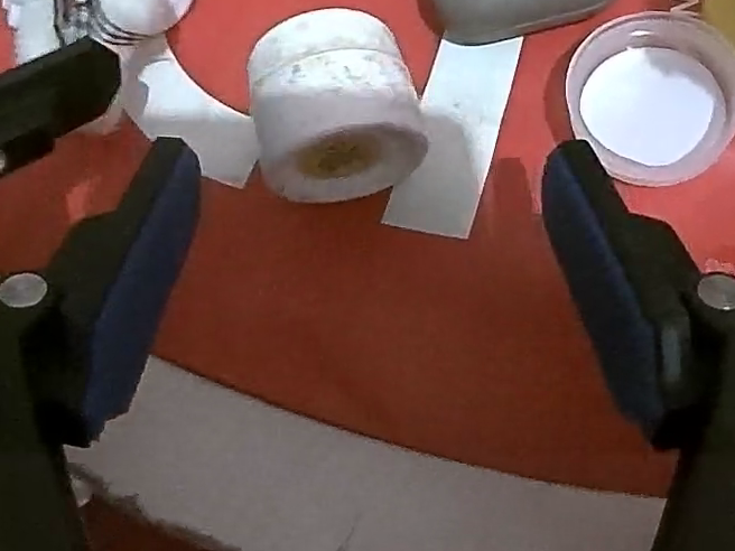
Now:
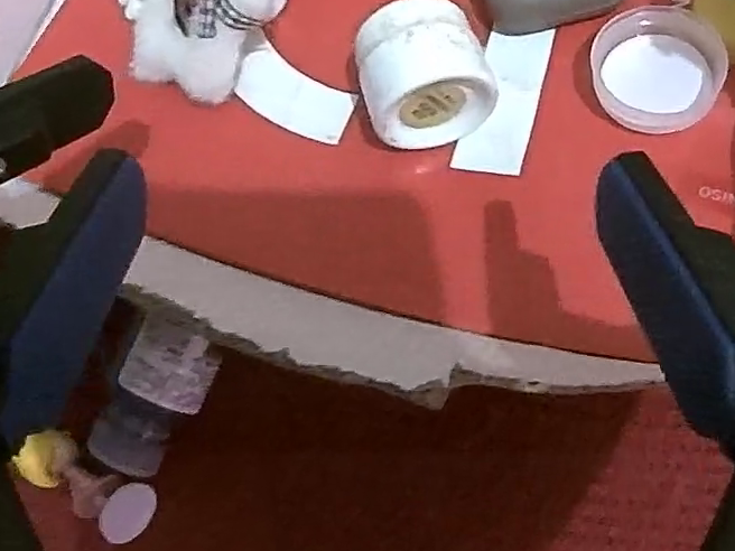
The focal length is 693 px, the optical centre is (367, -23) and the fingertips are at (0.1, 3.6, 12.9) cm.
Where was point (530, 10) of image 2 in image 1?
[491, 13]
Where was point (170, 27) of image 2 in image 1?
[51, 38]
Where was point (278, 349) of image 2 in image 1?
[128, 495]
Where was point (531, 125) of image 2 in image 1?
[487, 170]
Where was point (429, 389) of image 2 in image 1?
out of view
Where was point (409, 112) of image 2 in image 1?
[312, 164]
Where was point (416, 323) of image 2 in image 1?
[327, 429]
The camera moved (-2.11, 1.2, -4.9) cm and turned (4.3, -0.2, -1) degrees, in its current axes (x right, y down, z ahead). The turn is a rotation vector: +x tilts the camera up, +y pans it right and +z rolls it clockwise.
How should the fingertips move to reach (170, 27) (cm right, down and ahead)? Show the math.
In image 1: (51, 38)
Lens distortion: too large to triangulate
Estimated depth ≈ 22.1 cm
Right of the camera ≈ -6.5 cm
Down from the camera ≈ 1.6 cm
From the fingertips = (right, down, depth) − fingertips = (-6.5, 1.6, 22.1) − (0.1, 3.6, 12.9) = (-6.6, -2.0, 9.2) cm
Between the fingers? no
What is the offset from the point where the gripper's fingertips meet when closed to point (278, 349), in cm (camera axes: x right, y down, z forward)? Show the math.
In image 1: (128, 495)
Lens distortion: too large to triangulate
Estimated depth ≈ 12.5 cm
Right of the camera ≈ -1.8 cm
Down from the camera ≈ 7.6 cm
From the fingertips = (right, down, depth) − fingertips = (-1.8, 7.6, 12.5) − (0.1, 3.6, 12.9) = (-1.9, 4.0, -0.4) cm
Between the fingers? no
